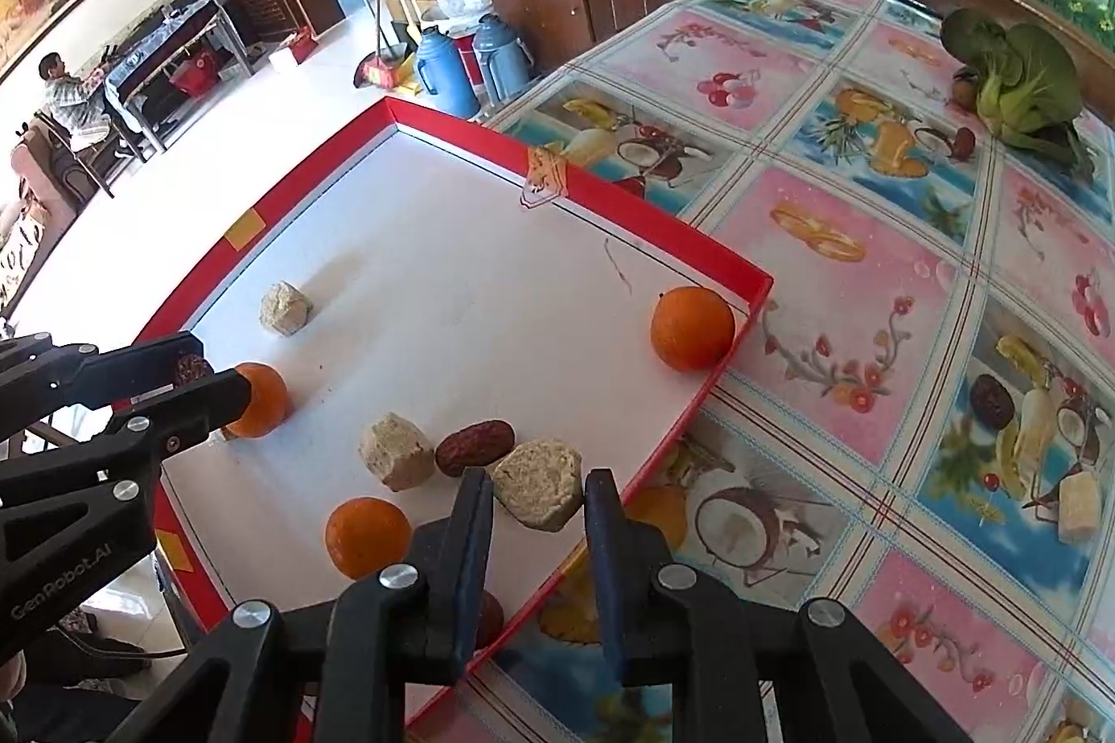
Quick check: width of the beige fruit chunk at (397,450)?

2.9 centimetres

